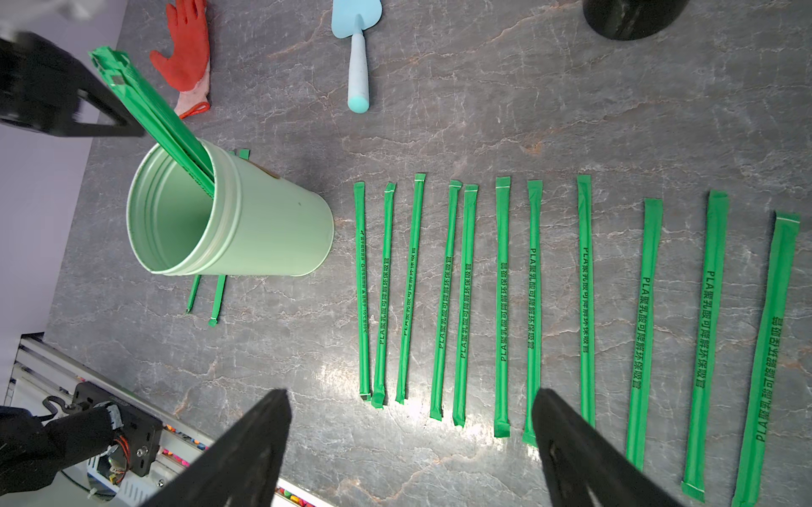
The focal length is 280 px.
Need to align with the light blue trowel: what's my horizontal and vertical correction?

0.064 m left / 0.170 m up

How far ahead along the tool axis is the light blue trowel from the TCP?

0.391 m

